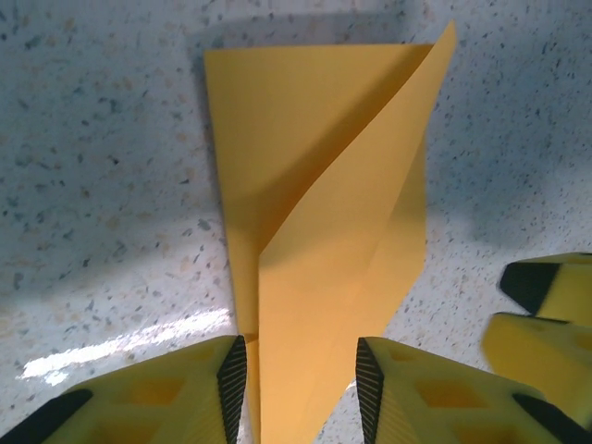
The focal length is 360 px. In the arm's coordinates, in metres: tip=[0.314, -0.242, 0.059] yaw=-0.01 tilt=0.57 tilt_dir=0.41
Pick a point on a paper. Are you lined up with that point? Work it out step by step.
Paper: pixel (324, 232)
Spot straight below the gripper: (238, 287)
Error right in the image ≈ 0.026 m
Error up in the image ≈ 0.022 m
Image right, in the arm's axes = (cos(yaw), sin(yaw)) = (cos(-0.01), sin(-0.01)) = (1.000, -0.010)
Image up, in the arm's axes = (-sin(yaw), cos(yaw)) = (0.010, 1.000)
Move = error right × image right + error up × image up = 0.026 × (1.000, -0.010) + 0.022 × (0.010, 1.000) = (0.026, 0.022) m
Goal = tip + move = (0.314, -0.242) + (0.026, 0.022) = (0.340, -0.220) m
Distance to move = √(0.026² + 0.022²) = 0.034 m
Lined up (within 0.02 m)? 0.034 ≥ 0.02, so no
